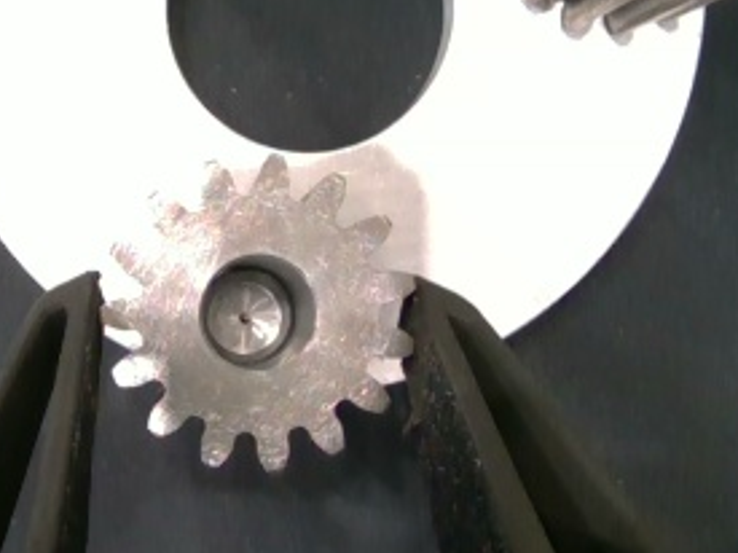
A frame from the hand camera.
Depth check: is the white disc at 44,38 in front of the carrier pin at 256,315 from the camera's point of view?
nope

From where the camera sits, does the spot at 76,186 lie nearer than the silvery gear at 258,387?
nope

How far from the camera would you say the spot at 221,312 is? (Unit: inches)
4.9 in

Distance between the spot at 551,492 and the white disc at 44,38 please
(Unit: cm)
11.3 cm

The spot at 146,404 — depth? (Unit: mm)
162 mm

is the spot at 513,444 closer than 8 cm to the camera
nope

